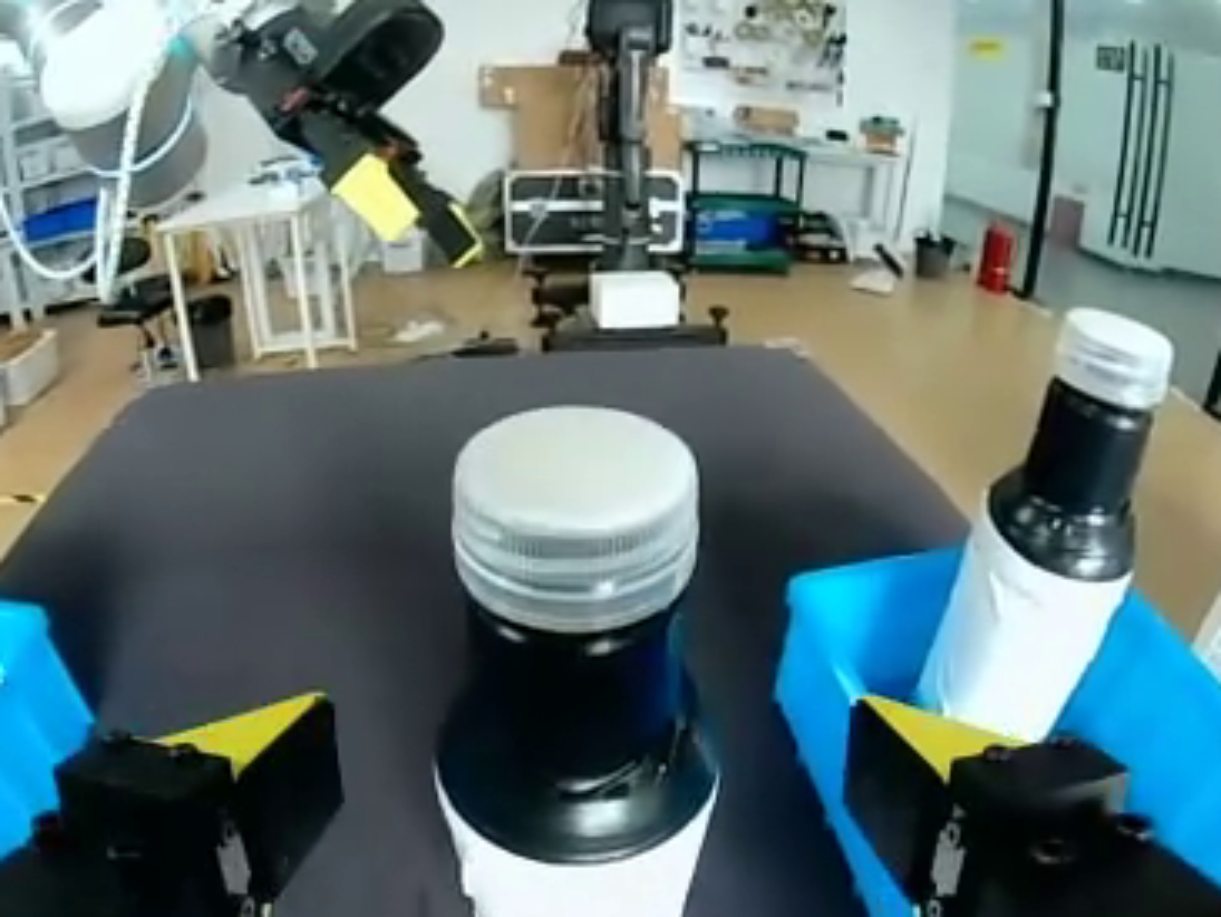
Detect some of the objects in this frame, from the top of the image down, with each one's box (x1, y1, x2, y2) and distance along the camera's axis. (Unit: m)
cardboard box: [478, 64, 682, 171]; 3.600 m
white table: [157, 181, 358, 382]; 1.835 m
red fire extinguisher: [977, 221, 1017, 295]; 3.792 m
black and white bottle: [920, 308, 1174, 740]; 0.194 m

